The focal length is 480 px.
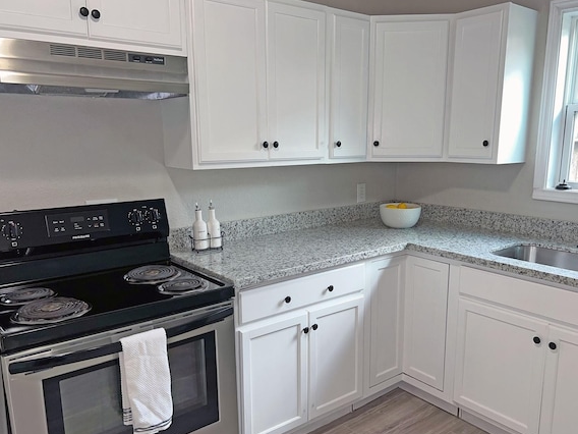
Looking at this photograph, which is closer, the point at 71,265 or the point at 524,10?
the point at 71,265

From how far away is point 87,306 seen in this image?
1.65m

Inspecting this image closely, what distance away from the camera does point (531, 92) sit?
2.59m

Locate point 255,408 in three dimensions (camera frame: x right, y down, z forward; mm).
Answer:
(-143, 828, 2061)

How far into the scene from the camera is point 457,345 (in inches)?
93.2

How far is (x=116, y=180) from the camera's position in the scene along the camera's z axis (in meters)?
2.21

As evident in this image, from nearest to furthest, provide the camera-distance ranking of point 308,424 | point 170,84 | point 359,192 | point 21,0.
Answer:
point 21,0
point 170,84
point 308,424
point 359,192

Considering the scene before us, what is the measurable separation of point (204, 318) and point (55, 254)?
2.32 ft

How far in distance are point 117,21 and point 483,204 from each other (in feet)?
7.25

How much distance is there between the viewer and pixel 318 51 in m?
2.46

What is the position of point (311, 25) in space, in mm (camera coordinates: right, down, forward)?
(115, -952, 2408)

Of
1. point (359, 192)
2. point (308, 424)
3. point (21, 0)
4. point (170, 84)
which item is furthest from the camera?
point (359, 192)

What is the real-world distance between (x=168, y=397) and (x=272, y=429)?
2.18 ft

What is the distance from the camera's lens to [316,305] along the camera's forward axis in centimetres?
220

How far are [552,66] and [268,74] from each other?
4.95 feet

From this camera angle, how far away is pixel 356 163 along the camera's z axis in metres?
3.14

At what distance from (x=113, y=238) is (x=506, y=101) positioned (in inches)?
80.8

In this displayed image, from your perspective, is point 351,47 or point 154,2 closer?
point 154,2

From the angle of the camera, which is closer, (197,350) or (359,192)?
(197,350)

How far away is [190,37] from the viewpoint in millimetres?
2013

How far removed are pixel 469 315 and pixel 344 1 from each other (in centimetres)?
194

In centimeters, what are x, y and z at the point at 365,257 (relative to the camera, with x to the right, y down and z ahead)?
(38, 20, 233)

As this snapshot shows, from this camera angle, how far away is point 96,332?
61.4 inches
